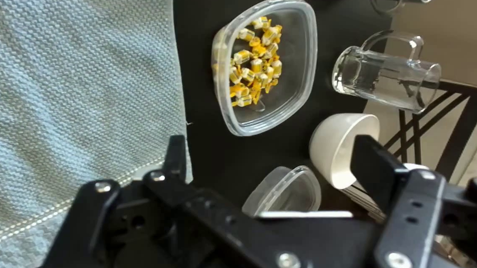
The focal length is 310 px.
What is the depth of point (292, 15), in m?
0.40
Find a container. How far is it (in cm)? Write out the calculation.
Location: (251, 119)
Edge pixels: (258, 3), (275, 126)
Apparent size = √((275 − 258)² + (126 − 3)²) = 124 px
Physical size ≈ 16.2 cm
Depth = focal length × physical size / apparent size = 310 × 16.2 / 124 = 40.5 cm
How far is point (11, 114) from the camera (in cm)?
28.0
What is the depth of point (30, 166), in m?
0.31
